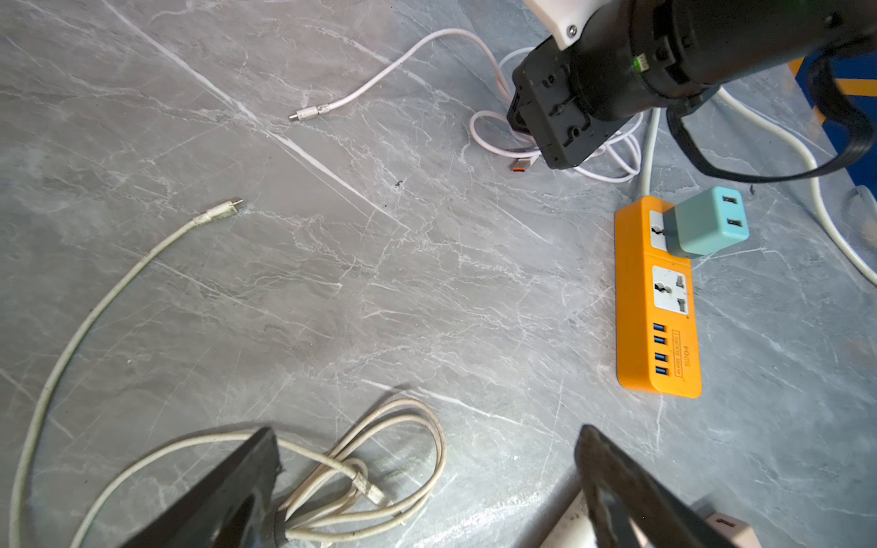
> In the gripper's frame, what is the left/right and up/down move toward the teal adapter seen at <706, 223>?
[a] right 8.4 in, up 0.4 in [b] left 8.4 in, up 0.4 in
[a] right 8.4 in, up 0.4 in
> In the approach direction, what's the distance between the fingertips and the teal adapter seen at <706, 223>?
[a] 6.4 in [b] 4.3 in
[a] 6.4 in
